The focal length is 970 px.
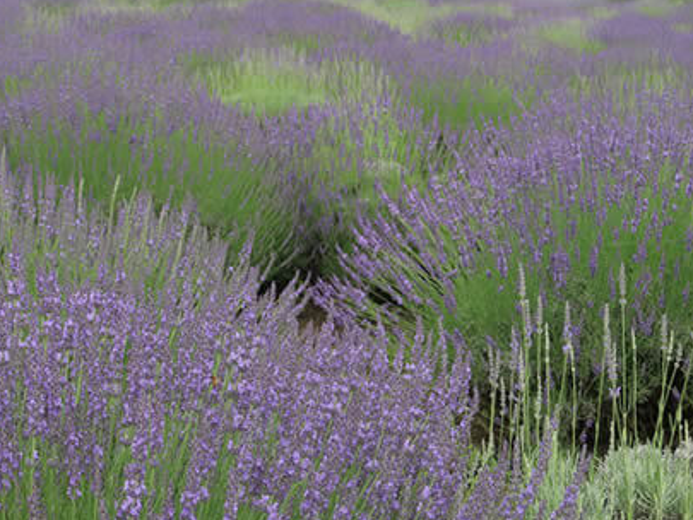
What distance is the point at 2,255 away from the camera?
10.0 feet

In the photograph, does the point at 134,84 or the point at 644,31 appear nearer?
the point at 134,84

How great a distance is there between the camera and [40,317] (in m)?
1.98

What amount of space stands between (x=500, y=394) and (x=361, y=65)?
11.0 feet

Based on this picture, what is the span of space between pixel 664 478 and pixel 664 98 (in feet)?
8.00

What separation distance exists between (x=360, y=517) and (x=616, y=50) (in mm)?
7026

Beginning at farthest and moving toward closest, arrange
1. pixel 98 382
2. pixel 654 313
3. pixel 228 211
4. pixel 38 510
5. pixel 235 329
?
pixel 228 211, pixel 654 313, pixel 235 329, pixel 98 382, pixel 38 510

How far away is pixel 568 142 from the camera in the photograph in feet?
11.7

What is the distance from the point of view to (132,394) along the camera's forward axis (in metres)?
1.52

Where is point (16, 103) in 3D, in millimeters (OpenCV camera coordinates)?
(-1507, -714, 4391)

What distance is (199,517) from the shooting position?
141 cm

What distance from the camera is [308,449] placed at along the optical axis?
1.44 metres

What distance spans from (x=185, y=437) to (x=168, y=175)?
102 inches

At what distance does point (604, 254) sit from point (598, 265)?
2.2 inches

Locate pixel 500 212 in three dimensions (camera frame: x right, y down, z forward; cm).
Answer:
(51, -16, 325)

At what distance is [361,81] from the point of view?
572 centimetres

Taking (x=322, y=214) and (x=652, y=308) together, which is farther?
(x=322, y=214)

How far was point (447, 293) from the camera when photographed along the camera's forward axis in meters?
3.15

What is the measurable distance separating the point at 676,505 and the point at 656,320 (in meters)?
0.80

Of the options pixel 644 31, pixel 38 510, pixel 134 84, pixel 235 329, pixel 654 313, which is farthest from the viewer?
pixel 644 31

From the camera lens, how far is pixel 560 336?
3.08m

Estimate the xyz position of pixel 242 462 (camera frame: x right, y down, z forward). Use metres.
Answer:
(-0.15, 0.28, 1.34)

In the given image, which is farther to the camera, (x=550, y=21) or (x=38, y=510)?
(x=550, y=21)
